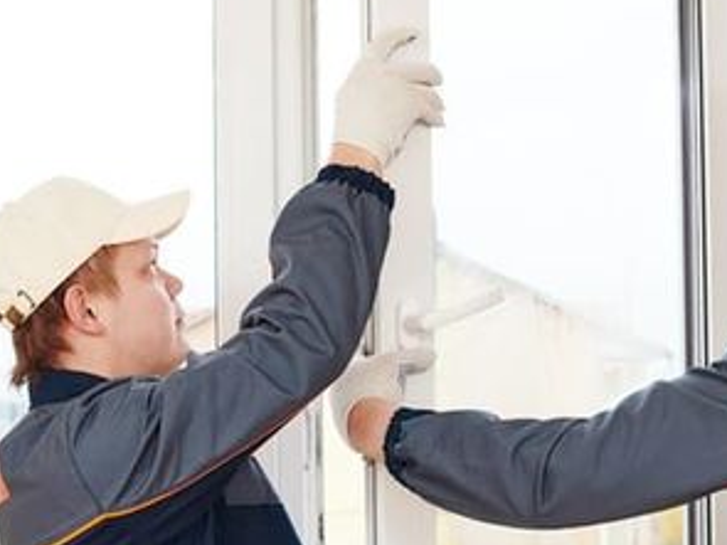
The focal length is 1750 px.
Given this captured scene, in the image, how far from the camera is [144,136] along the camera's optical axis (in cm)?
241

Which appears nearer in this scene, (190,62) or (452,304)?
(452,304)

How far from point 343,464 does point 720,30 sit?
2.46ft

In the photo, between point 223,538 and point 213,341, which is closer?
point 223,538

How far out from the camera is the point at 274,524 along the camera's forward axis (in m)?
1.92

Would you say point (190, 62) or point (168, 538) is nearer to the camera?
point (168, 538)

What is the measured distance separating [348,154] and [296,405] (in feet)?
0.97

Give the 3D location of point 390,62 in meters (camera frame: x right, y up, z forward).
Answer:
(0.03, 0.23, 1.94)

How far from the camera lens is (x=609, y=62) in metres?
2.16

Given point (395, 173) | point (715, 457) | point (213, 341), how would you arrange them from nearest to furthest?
point (715, 457) < point (395, 173) < point (213, 341)

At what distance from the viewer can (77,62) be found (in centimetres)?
244

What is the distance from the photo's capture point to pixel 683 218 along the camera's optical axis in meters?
2.17

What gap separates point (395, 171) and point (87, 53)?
658 millimetres

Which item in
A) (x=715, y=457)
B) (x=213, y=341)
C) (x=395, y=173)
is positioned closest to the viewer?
(x=715, y=457)

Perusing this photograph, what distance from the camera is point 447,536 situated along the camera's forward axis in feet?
6.62

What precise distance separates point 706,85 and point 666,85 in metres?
0.05

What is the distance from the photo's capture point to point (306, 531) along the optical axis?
7.64ft

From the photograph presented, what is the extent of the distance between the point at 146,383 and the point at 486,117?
0.57m

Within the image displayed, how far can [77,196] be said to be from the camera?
1911 millimetres

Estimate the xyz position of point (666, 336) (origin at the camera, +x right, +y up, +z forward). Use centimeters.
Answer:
(38, -8, 216)

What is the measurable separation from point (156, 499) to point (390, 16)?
59 cm

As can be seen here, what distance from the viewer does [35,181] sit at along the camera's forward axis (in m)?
2.43

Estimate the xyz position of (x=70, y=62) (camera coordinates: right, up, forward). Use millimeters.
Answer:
(-403, 287, 2441)
